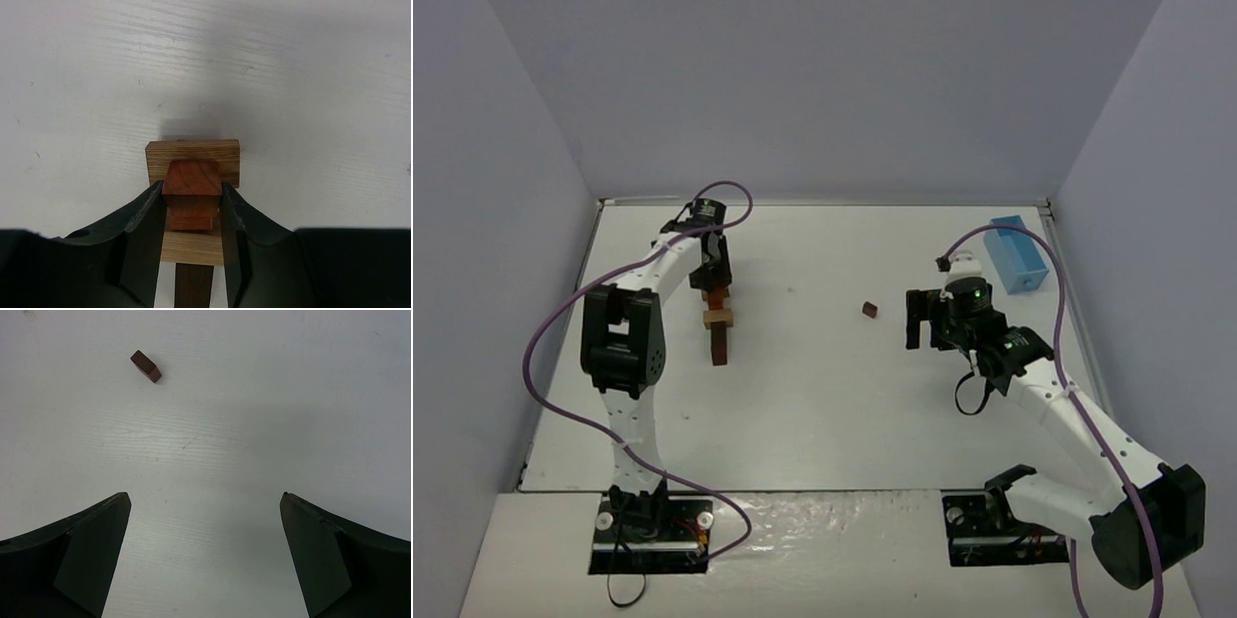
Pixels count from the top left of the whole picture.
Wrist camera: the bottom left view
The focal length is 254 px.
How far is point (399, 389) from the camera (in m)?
0.291
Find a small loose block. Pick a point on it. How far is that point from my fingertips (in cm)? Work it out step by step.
Where the fingertips would meet: pixel (203, 498), depth ≈ 14.9 cm
Small loose block: pixel (146, 366), depth ≈ 28.1 cm
Ahead = object depth - fingertip depth = 28.1 - 14.9 = 13.2 cm
Right of the fingertips ≈ -6.4 cm
Down from the fingertips ≈ -12.9 cm
Total distance = √(ahead² + right² + down²) = √(13.2² + (-6.4)² + (-12.9)²) = 19.5 cm
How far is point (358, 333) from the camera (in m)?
0.297
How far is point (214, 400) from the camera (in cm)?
30.5
